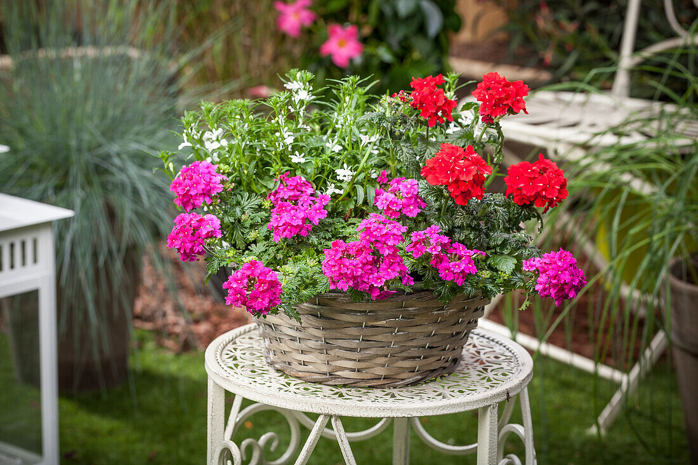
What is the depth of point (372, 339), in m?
1.75
